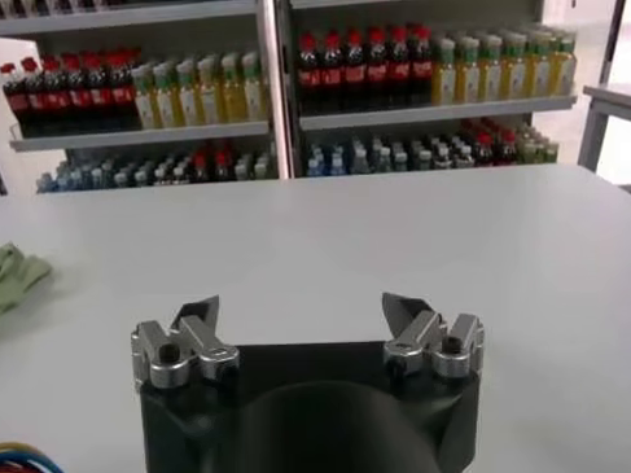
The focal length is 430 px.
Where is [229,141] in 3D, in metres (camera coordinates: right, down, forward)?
(-0.329, -0.362, 1.648)

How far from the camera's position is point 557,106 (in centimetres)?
138.6

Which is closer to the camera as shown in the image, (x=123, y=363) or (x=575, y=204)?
(x=123, y=363)

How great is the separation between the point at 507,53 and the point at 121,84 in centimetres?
124.0

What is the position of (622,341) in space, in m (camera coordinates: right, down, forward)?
(0.224, 0.077, 0.312)

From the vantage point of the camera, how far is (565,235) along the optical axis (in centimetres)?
45.3

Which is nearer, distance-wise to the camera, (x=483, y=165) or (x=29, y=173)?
(x=483, y=165)

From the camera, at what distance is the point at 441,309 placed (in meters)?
0.362

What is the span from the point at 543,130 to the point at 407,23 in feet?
2.446

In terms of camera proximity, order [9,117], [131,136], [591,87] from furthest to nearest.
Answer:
[9,117], [131,136], [591,87]

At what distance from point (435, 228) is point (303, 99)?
102.8 cm

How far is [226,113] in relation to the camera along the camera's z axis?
1.436 m

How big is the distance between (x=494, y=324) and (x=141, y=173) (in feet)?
4.743

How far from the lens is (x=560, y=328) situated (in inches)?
12.98

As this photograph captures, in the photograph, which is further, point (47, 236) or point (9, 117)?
point (9, 117)

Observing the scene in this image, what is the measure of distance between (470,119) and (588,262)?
1353 mm

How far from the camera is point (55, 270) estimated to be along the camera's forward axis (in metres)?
0.468

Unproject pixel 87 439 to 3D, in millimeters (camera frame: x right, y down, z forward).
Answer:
(-145, 129, 268)

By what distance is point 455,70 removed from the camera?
1.360 m

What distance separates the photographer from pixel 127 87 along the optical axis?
4.612 feet

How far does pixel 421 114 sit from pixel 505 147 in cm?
32.5

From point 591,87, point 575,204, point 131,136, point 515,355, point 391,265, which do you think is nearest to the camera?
point 515,355

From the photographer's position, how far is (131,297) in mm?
411
